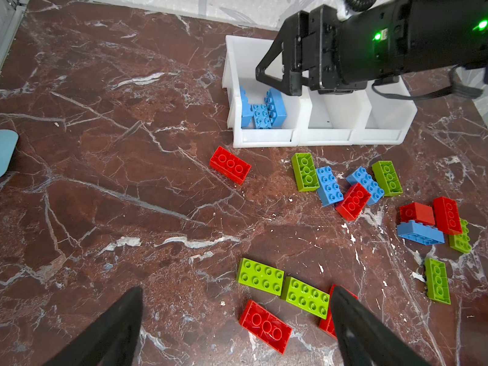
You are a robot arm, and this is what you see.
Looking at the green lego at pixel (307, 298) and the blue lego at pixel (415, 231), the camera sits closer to the green lego.
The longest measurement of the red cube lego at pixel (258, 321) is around 7.0 cm.
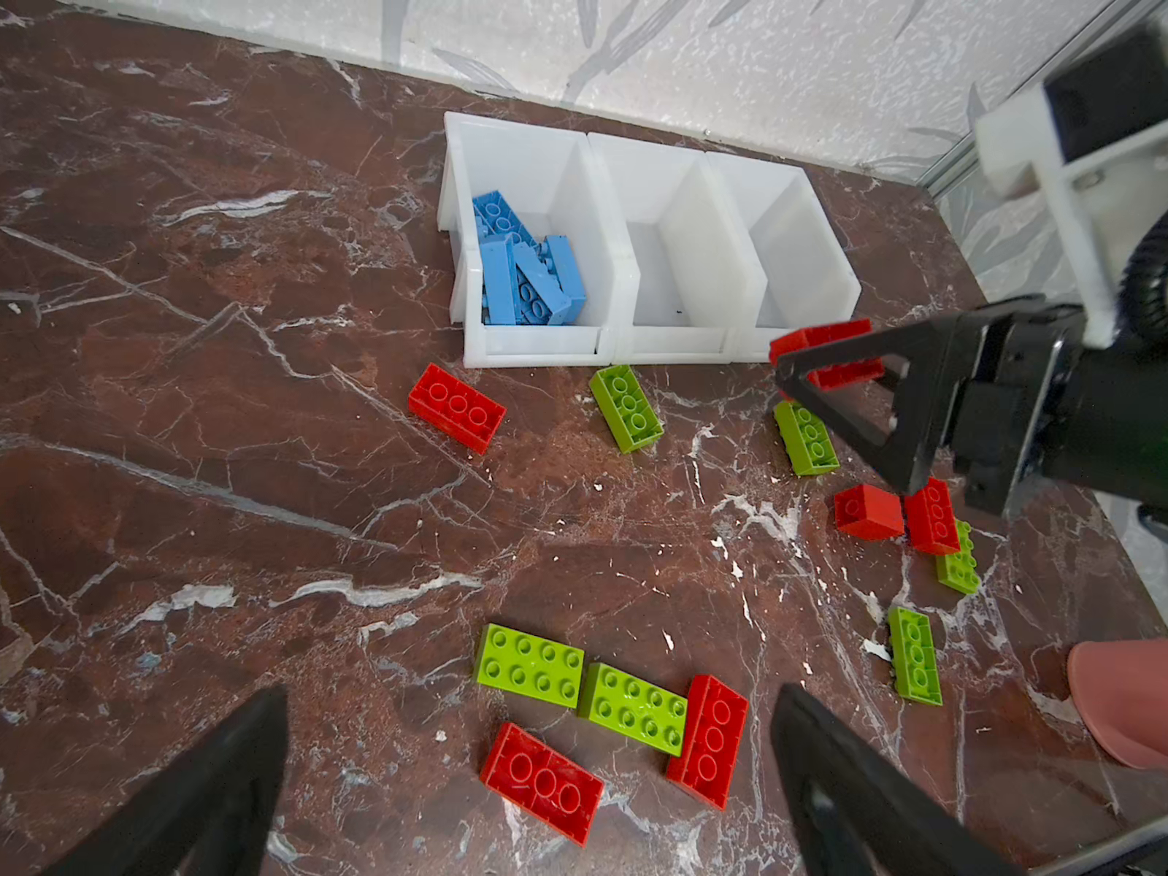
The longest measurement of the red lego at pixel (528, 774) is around 6.8 cm.
